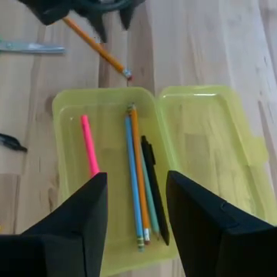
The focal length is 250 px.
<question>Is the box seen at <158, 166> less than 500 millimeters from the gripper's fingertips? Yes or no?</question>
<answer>Yes.</answer>
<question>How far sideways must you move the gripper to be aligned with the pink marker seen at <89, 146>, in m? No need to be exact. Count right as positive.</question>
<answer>-0.04</answer>
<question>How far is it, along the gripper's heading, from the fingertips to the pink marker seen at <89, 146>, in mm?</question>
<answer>204</answer>
